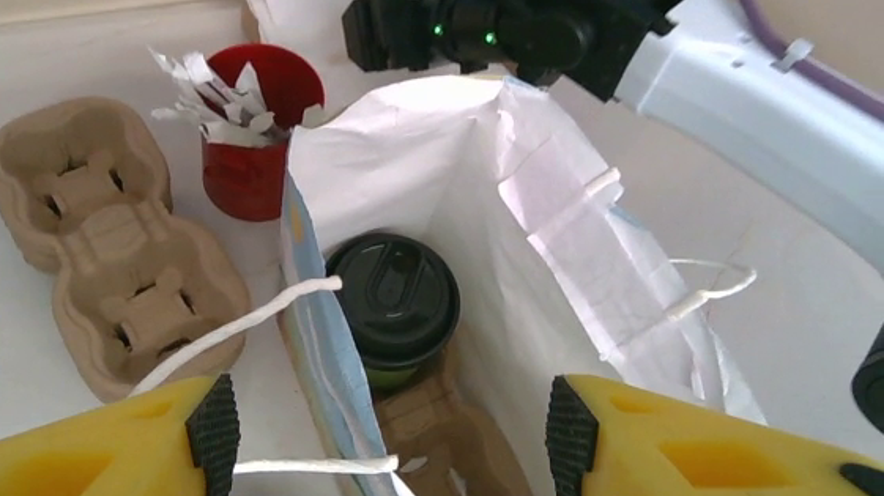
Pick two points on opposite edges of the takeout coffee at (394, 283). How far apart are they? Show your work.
Physical size ≈ 8.7 cm
Edges: (375, 232), (425, 367)
Size in pixels = √((425 − 375)² + (367 − 232)²) = 144 px
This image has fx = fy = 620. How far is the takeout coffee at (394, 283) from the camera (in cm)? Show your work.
Depth = focal length × physical size ÷ size in pixels = 620 × 8.7 ÷ 144 = 37.5 cm
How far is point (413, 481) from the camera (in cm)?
43.3
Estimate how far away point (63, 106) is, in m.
0.43
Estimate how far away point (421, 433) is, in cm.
41.7
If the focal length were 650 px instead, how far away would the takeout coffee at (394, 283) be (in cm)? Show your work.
Depth = focal length × physical size ÷ size in pixels = 650 × 8.7 ÷ 144 = 39.3 cm
